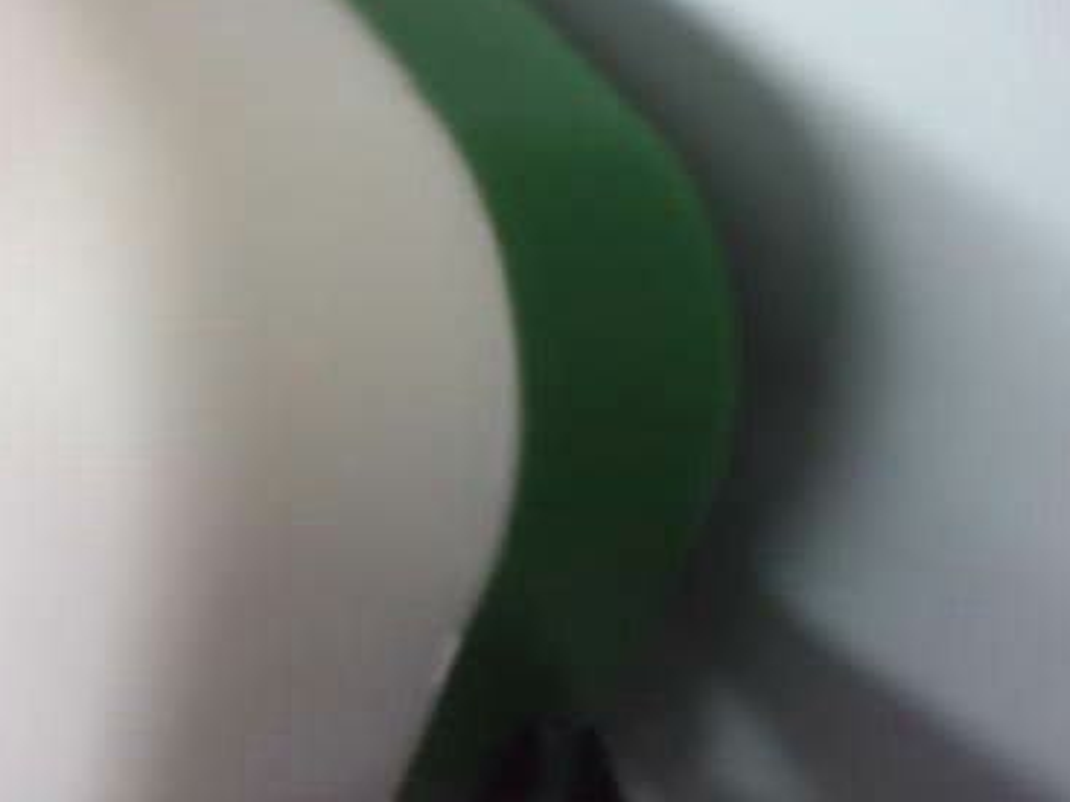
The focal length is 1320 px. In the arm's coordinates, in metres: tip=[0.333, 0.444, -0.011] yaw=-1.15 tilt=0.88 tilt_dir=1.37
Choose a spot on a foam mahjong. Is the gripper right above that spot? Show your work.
Foam mahjong: at (144, 392)
Spot straight below the gripper: (557, 756)
Gap right in the picture ≈ 0.000 m
Gap up in the picture ≈ 0.031 m
Picture right, in the arm's axes = (cos(yaw), sin(yaw)) = (cos(-1.15), sin(-1.15)) = (0.408, -0.913)
Picture up, in the arm's axes = (-sin(yaw), cos(yaw)) = (0.913, 0.408)
Move = gap right · picture right + gap up · picture up = 0.000 · (0.408, -0.913) + 0.031 · (0.913, 0.408) = (0.028, 0.013) m
Target = tip + move = (0.333, 0.444) + (0.028, 0.013) = (0.361, 0.457) m
Distance to move = √(0.028² + 0.013²) = 0.031 m
Lined up (within 0.02 m)? 0.031 ≥ 0.02, so no
